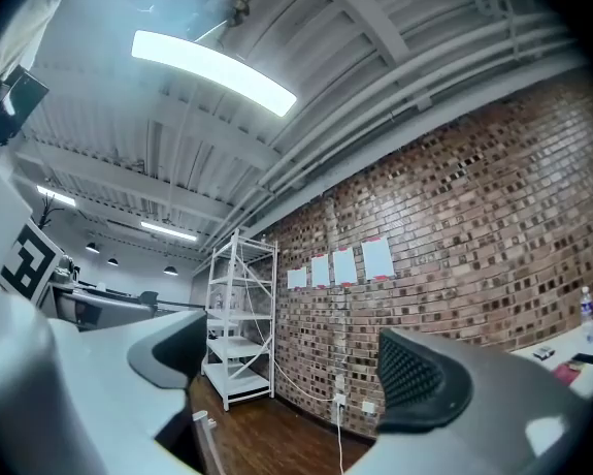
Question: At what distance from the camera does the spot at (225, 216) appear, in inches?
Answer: 111.0 in

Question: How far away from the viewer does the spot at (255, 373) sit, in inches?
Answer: 64.6 in

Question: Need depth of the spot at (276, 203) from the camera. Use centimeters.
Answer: 251.1 cm

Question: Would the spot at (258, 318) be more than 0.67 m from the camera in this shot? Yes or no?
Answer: Yes

